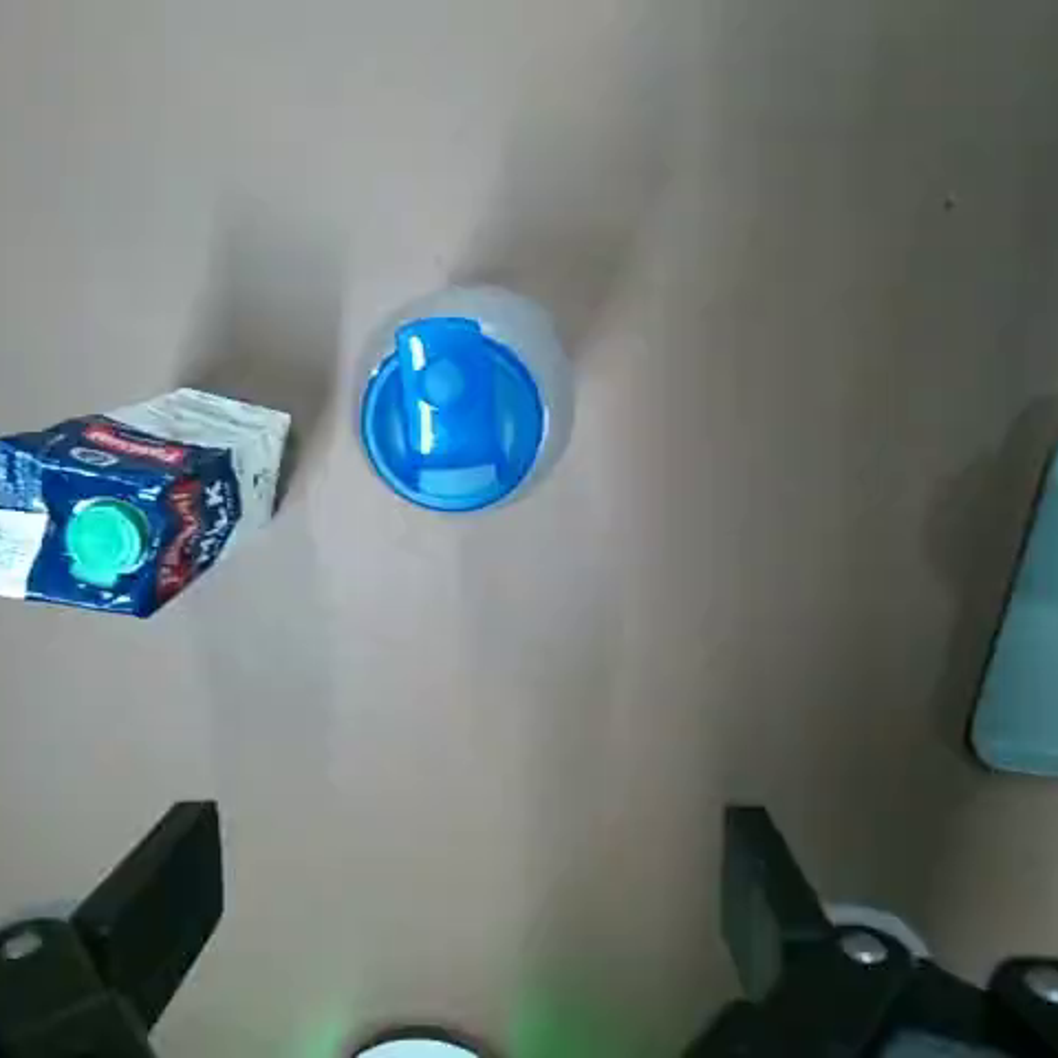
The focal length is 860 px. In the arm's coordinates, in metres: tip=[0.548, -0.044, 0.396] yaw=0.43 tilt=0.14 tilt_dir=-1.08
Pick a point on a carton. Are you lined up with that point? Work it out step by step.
Carton: pixel (135, 532)
Going straight down, the gripper lands at: (513, 457)
Gap right in the picture ≈ -0.155 m
Gap up in the picture ≈ 0.001 m
Picture right, in the arm's axes = (cos(yaw), sin(yaw)) = (cos(0.43), sin(0.43)) = (0.909, 0.417)
Picture up, in the arm's axes = (-sin(yaw), cos(yaw)) = (-0.417, 0.909)
Move = gap right × picture right + gap up × picture up = -0.155 × (0.909, 0.417) + 0.001 × (-0.417, 0.909) = (-0.141, -0.064) m
New position = tip + move = (0.548, -0.044) + (-0.141, -0.064) = (0.407, -0.108) m
Distance to move = √((-0.141)² + (-0.064)²) = 0.155 m
Lined up (within 0.02 m)? 0.155 ≥ 0.02, so no
